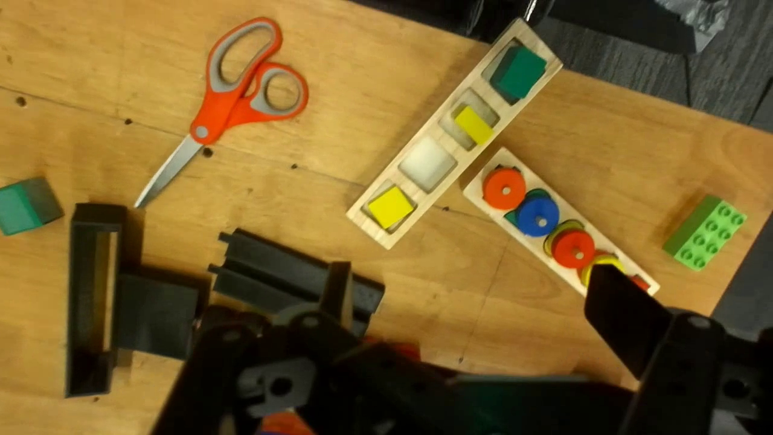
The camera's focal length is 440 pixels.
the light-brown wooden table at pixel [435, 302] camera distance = 445 millimetres
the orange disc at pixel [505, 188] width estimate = 38 millimetres
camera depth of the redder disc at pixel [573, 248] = 396 millimetres
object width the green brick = 39 millimetres
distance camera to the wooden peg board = 411 millimetres
